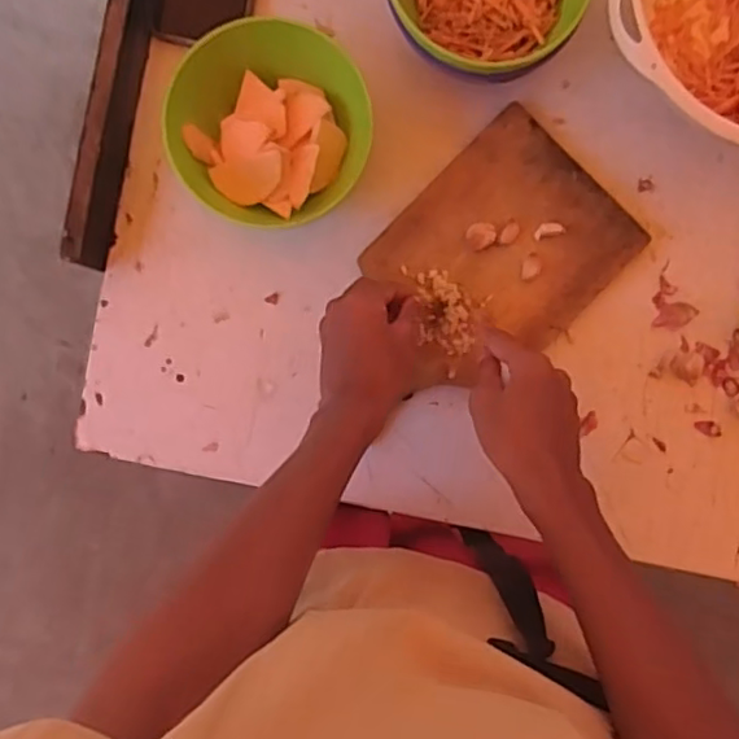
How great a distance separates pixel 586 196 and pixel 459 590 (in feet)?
1.118

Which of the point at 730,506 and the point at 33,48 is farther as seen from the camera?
the point at 33,48

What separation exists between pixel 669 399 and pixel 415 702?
377 millimetres

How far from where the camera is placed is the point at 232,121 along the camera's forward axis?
601 mm

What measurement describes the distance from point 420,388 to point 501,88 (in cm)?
26.2

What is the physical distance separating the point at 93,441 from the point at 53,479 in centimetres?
87.9

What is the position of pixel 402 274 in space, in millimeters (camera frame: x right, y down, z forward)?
(30, -77, 617)

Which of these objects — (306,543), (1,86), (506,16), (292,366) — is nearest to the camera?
(306,543)

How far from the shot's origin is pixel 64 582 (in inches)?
57.03

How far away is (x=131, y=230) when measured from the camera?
0.655 meters

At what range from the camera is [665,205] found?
24.18 inches

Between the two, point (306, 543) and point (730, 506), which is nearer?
point (306, 543)

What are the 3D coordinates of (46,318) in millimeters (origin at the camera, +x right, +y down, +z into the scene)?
(-597, -90, 1473)

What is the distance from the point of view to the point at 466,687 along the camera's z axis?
35.4 centimetres

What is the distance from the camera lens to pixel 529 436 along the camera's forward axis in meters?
0.470

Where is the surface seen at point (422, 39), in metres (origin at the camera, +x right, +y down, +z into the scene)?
(0.042, -0.245, 0.569)

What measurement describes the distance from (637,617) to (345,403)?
0.234 metres

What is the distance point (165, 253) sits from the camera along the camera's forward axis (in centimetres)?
65.3

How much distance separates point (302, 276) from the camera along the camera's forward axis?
2.093 ft

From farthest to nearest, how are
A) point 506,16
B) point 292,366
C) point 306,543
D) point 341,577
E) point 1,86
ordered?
point 1,86, point 292,366, point 506,16, point 341,577, point 306,543

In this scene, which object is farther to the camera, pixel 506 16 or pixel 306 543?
pixel 506 16

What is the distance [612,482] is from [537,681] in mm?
268

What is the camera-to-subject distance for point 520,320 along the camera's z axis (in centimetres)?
60.9
